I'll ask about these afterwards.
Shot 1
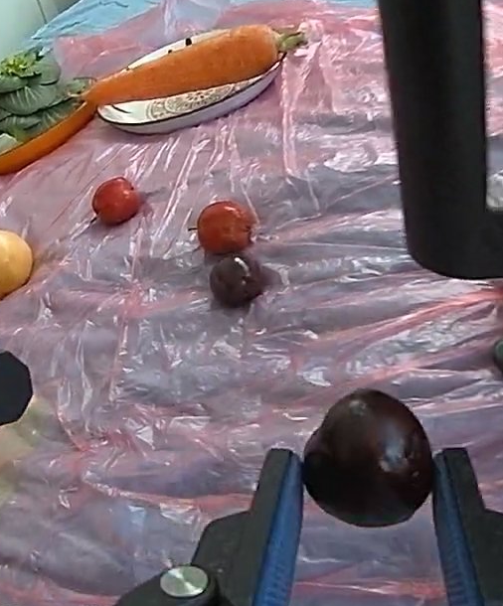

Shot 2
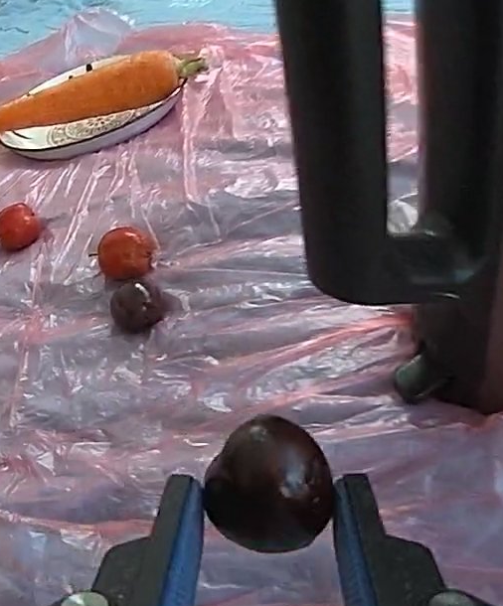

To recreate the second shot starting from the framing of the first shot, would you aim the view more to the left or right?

right

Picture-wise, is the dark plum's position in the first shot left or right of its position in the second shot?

right

